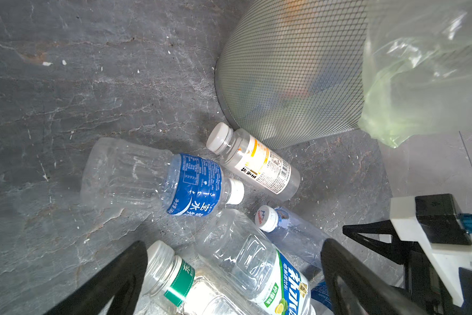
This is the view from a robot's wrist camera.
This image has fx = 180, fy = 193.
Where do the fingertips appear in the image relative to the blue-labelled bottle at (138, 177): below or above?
In the image, the fingertips are below the blue-labelled bottle at (138, 177).
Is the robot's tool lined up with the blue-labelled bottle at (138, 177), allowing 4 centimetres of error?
no
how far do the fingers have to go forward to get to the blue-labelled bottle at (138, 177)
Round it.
To be level with the blue-labelled bottle at (138, 177), the gripper must still advance 7 centimetres.
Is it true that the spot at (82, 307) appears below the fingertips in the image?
Yes.
